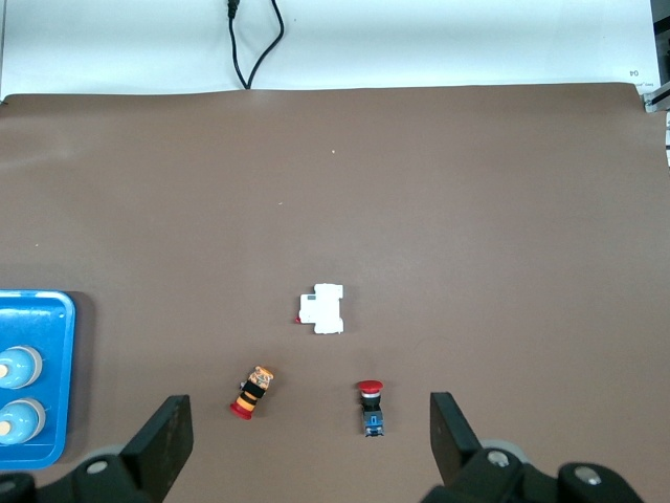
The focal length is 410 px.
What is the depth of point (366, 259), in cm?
67.9
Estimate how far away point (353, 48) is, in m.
0.71
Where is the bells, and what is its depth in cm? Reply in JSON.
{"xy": [18, 368], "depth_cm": 59.4}
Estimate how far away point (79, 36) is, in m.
0.69
